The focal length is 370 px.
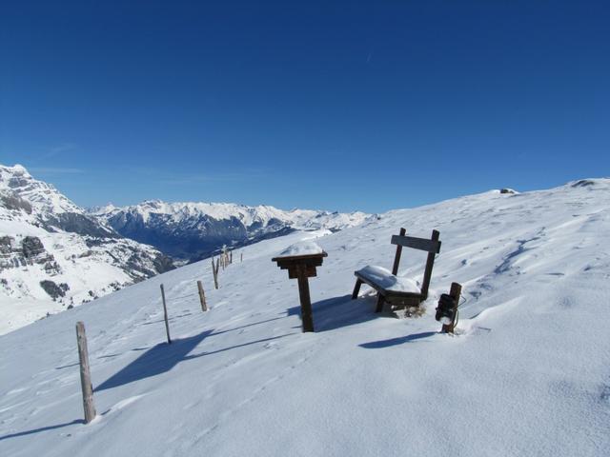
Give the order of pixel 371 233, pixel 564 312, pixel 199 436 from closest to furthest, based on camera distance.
1. pixel 199 436
2. pixel 564 312
3. pixel 371 233

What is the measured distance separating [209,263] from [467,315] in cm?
4044

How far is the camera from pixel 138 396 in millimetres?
6598

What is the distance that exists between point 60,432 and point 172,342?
4.78 m

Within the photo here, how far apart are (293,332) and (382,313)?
1.93 meters

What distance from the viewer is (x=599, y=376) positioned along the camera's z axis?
372cm

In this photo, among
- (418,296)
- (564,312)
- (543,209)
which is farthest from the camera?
(543,209)

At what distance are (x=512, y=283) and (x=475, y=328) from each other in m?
2.37

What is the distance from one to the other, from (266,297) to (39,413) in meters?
7.34

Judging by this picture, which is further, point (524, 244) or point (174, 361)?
point (524, 244)

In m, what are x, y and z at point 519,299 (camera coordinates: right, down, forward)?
(3.61, 1.19, 6.19)

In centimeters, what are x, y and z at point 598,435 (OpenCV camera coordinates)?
(239, 169, 300)

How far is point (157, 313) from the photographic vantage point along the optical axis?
59.9 feet

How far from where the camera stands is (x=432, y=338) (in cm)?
546

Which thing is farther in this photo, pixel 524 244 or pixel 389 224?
pixel 389 224

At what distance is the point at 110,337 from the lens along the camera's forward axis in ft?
51.6

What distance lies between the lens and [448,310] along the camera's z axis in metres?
5.36

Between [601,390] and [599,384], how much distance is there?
119 millimetres

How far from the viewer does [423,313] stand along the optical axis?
23.3ft

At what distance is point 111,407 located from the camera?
663cm

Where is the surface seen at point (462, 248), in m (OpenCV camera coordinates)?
(5.43, 0.67, 12.70)

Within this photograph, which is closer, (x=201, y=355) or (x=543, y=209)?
(x=201, y=355)

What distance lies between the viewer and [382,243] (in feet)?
66.9
